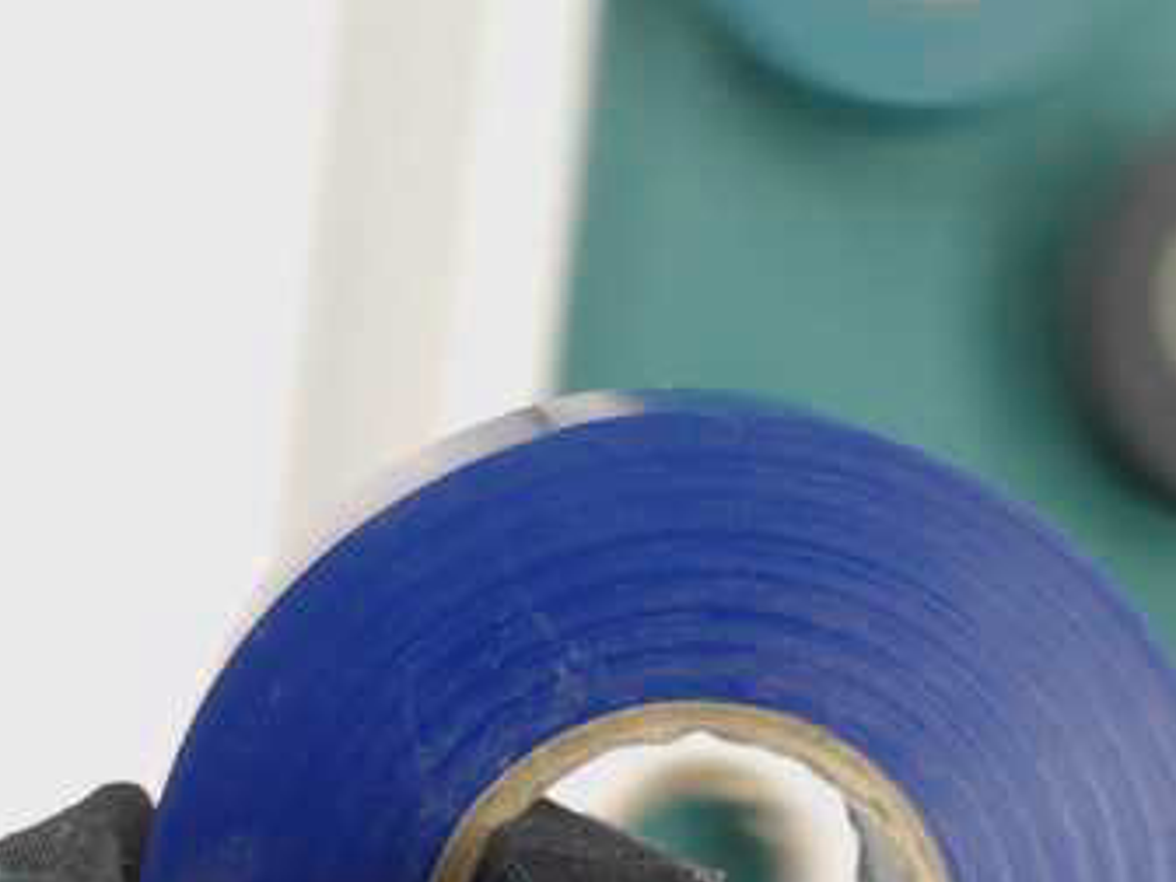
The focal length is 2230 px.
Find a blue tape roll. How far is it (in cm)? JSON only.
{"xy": [855, 26], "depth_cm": 34.8}
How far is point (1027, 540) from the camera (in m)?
0.138
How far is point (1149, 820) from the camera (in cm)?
14.2
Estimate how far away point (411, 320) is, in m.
0.355
